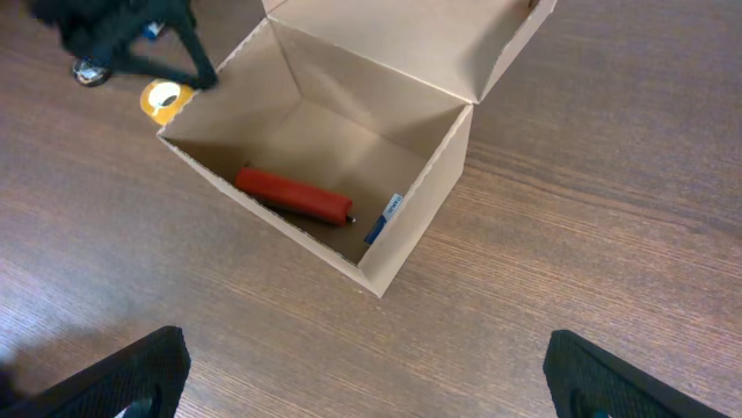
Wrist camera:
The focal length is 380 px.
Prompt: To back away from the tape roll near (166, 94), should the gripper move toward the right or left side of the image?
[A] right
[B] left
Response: A

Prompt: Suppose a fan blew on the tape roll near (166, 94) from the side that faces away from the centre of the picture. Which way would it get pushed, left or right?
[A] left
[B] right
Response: B

